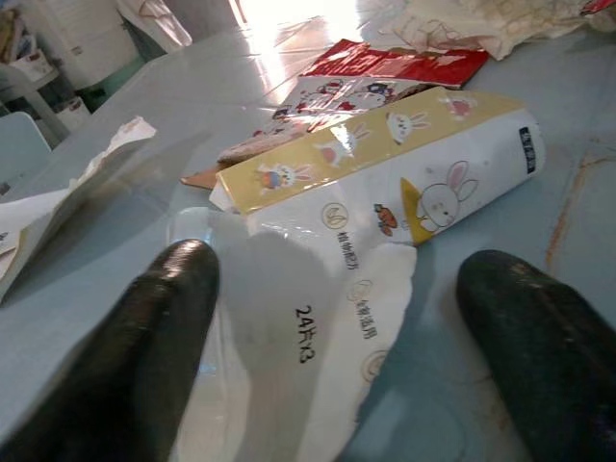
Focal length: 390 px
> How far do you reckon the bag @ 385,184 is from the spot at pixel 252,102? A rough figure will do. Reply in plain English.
That's roughly 209 millimetres.
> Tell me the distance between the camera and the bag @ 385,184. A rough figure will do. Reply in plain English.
Estimated at 125 millimetres.
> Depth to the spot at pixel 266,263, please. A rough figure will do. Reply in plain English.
Roughly 118 millimetres.
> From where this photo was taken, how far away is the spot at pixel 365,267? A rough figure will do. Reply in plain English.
Roughly 116 millimetres from the viewpoint.
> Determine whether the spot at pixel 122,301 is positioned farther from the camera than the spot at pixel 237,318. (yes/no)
No
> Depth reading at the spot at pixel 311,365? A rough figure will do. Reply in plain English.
It's about 99 millimetres away.
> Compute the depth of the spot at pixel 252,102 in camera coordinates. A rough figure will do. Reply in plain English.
It's roughly 304 millimetres from the lens.
